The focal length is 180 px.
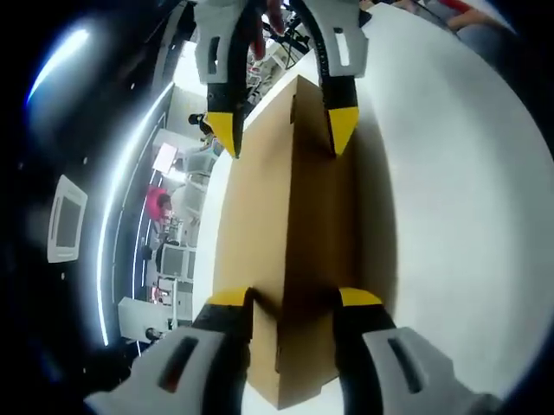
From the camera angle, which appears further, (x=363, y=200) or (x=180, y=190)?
(x=180, y=190)

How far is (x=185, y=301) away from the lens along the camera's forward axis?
2.411 metres

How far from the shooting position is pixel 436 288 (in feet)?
0.312

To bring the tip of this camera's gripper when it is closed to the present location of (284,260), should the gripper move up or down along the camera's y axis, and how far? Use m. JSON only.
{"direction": "up", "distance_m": 0.021}

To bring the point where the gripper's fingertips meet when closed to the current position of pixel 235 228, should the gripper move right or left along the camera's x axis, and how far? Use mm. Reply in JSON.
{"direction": "left", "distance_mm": 50}

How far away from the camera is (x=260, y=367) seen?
0.295 ft

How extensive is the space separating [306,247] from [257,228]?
0.146 ft

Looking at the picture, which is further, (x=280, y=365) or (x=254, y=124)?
(x=254, y=124)

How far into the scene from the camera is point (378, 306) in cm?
7.9

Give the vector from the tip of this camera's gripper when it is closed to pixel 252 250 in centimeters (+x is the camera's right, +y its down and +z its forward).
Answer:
(-2.6, -2.0, 1.4)

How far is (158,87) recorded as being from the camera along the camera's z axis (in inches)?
135.23

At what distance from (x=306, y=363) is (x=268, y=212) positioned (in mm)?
113

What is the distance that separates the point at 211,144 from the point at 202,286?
2.706m

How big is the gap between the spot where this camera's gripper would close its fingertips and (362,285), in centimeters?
7.7

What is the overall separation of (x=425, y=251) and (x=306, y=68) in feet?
1.540

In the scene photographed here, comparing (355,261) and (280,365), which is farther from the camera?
(355,261)

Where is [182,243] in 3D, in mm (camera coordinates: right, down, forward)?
(-1666, 505, 2473)

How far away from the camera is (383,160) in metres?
0.162

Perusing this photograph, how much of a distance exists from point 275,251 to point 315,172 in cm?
6.7

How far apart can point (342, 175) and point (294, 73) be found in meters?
0.439

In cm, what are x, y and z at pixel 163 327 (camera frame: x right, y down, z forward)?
(-324.2, 299.0, 314.1)

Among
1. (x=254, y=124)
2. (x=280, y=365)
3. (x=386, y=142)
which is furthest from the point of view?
(x=254, y=124)

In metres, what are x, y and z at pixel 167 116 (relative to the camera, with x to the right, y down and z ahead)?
(-4.019, -3.124, 4.454)

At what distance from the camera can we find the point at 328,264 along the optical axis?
12.4 centimetres

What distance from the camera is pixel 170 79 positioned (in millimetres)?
3503

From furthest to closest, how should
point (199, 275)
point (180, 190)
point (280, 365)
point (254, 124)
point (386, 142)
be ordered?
point (180, 190)
point (199, 275)
point (254, 124)
point (386, 142)
point (280, 365)

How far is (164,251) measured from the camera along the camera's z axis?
1.905m
